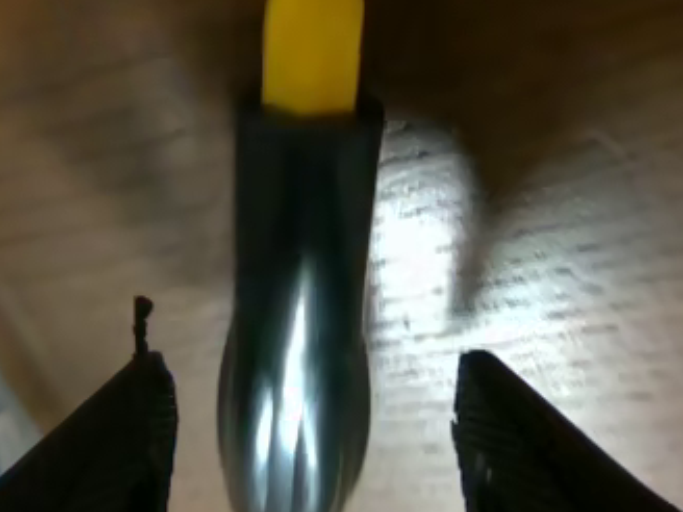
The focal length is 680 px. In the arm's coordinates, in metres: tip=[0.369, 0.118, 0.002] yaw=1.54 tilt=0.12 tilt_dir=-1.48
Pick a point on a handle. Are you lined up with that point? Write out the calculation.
Handle: at (309, 444)
Where the gripper would land: (311, 407)
Error right in the image ≈ 0.001 m
Error up in the image ≈ 0.003 m
Image right, in the arm's axes = (cos(yaw), sin(yaw)) = (cos(1.54), sin(1.54)) = (0.031, 1.000)
Image up, in the arm's axes = (-sin(yaw), cos(yaw)) = (-1.000, 0.031)
Move = error right · image right + error up · image up = 0.001 · (0.031, 1.000) + 0.003 · (-1.000, 0.031) = (-0.003, 0.001) m
Goal = tip + move = (0.369, 0.118) + (-0.003, 0.001) = (0.366, 0.119) m
Distance to move = √((-0.003)² + 0.001²) = 0.003 m
Lined up (within 0.02 m)? 0.003 < 0.02, so yes
